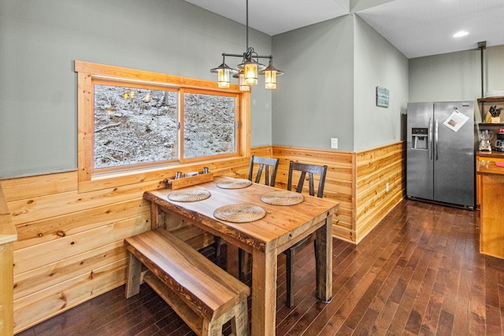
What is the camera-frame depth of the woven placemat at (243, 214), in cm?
182.5
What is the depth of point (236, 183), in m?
2.613
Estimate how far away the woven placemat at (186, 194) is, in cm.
224.1
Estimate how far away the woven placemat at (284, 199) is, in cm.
214.6
